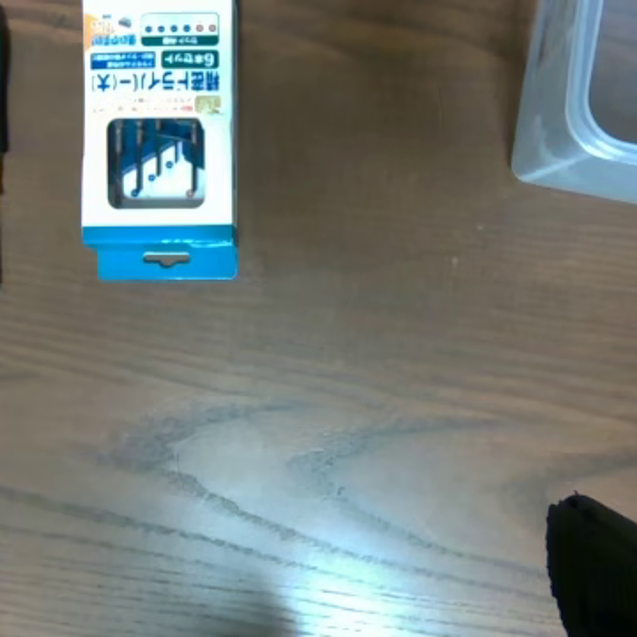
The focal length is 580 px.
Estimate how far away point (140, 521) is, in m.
0.311
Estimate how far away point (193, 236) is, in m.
0.284
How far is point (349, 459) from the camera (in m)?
0.304
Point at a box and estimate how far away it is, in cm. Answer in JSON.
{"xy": [158, 43], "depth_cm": 28.2}
